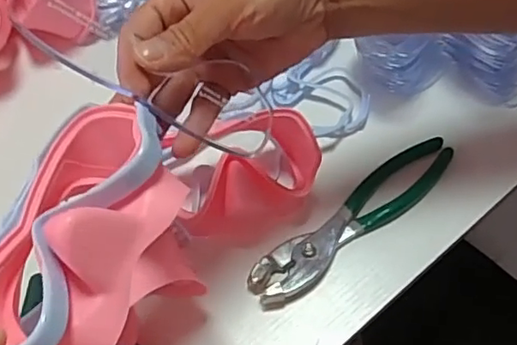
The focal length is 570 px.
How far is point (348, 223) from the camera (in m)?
0.44
